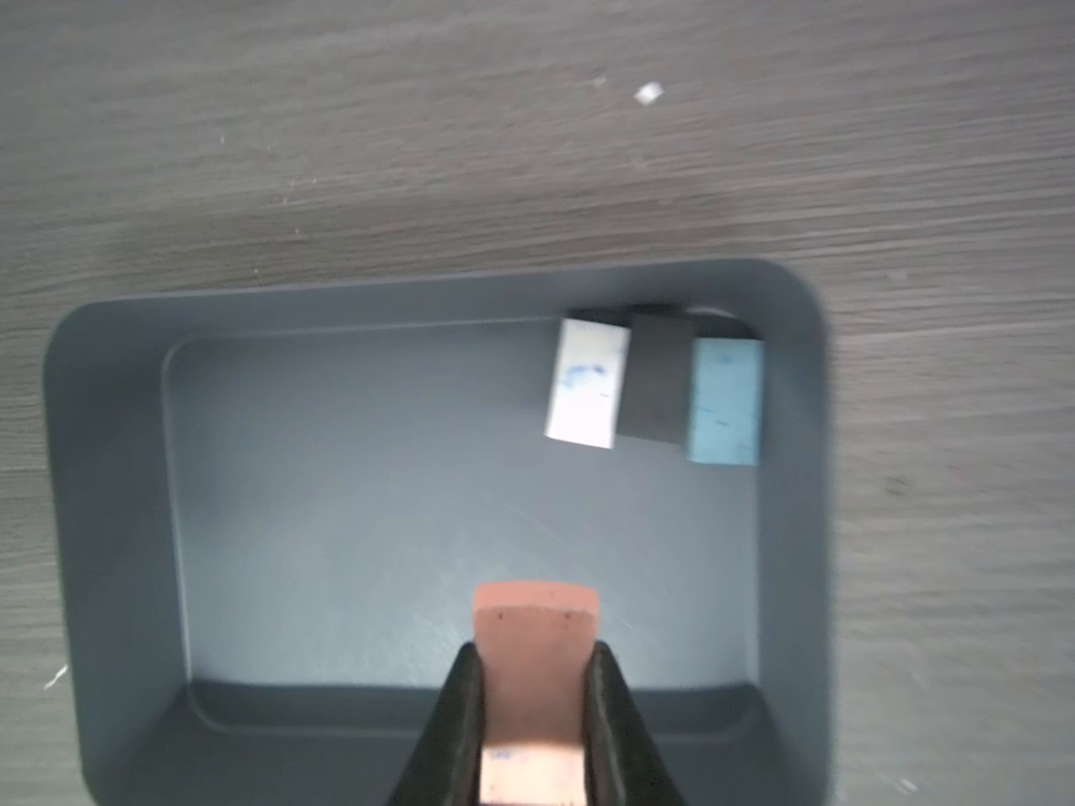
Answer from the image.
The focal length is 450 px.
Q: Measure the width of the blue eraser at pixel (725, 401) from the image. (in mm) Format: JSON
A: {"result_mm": 26}
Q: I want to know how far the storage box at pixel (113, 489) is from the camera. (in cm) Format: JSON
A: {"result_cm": 18.0}
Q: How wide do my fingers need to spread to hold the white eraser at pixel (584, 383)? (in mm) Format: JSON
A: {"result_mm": 26}
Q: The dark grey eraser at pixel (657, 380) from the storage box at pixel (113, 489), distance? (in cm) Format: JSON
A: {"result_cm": 21.9}
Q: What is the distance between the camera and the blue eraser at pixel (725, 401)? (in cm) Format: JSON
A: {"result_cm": 17.1}
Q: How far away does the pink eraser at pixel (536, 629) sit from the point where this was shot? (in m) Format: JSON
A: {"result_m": 0.086}
